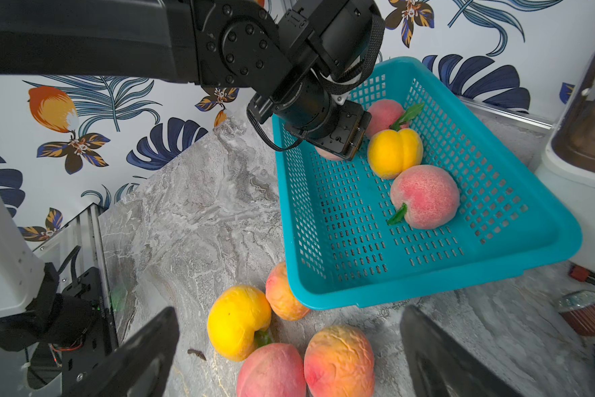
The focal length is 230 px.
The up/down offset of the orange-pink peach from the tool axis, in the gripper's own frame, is 5.7 inches down.
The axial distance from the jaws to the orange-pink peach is 2.5 inches.
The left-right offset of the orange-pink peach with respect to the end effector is 1.8 inches to the right.
